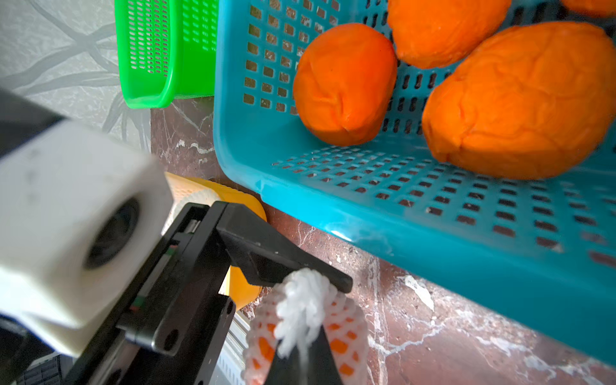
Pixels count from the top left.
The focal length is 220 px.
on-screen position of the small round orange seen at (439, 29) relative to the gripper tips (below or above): Above.
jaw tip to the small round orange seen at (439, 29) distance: 14.5 cm.
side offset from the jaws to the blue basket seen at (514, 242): Right by 6.5 cm.
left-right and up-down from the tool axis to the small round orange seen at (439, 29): Right by 6.9 cm, up by 10.8 cm.
